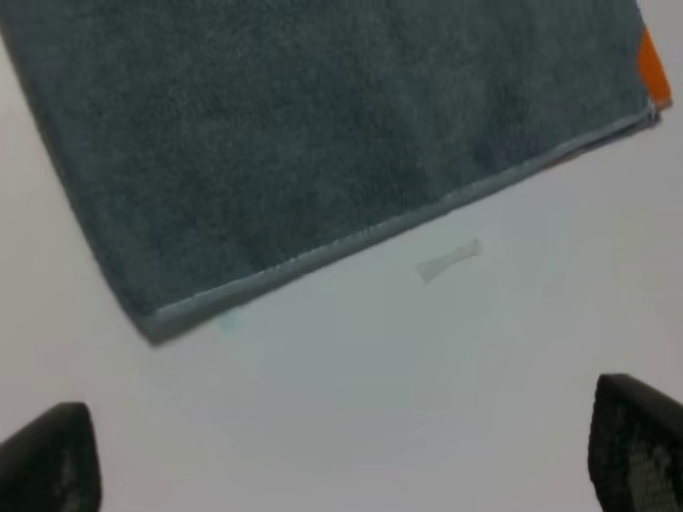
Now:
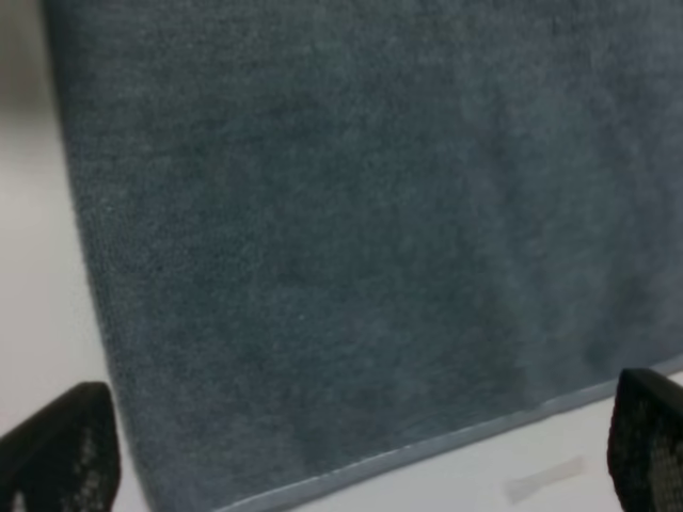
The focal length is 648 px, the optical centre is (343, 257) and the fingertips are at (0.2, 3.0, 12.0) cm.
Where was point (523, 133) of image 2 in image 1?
out of view
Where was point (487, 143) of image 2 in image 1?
out of view
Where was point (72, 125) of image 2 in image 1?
out of view
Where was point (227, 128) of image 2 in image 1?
out of view
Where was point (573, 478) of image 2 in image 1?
[472, 257]
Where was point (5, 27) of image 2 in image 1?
out of view
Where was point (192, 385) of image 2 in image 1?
[144, 207]
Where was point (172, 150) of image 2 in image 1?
[91, 12]
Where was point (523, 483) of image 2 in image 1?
[432, 264]
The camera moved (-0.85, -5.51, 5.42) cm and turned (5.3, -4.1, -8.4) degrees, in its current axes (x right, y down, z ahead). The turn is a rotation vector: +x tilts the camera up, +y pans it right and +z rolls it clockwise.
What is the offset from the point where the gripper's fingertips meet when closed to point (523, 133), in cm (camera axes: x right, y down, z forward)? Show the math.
Match in image 1: out of view, so can't triangulate
Estimated depth ≈ 30.5 cm
Right of the camera = (x - centre x) · depth / focal length = (523 - 343) · 30.5 / 648 = 8.5 cm
Down from the camera = (y - centre y) · depth / focal length = (133 - 257) · 30.5 / 648 = -5.8 cm
From the fingertips = (right, down, depth) - fingertips = (8.5, -5.8, 30.5) - (0.2, 3.0, 12.0) = (8.3, -8.8, 18.5) cm
Between the fingers? no
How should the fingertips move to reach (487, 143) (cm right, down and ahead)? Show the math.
Match in image 1: out of view, so can't triangulate
Estimated depth ≈ 29.9 cm
Right of the camera = (x - centre x) · depth / focal length = (487 - 343) · 29.9 / 648 = 6.6 cm
Down from the camera = (y - centre y) · depth / focal length = (143 - 257) · 29.9 / 648 = -5.3 cm
From the fingertips = (right, down, depth) - fingertips = (6.6, -5.3, 29.9) - (0.2, 3.0, 12.0) = (6.4, -8.3, 17.9) cm
Between the fingers? no
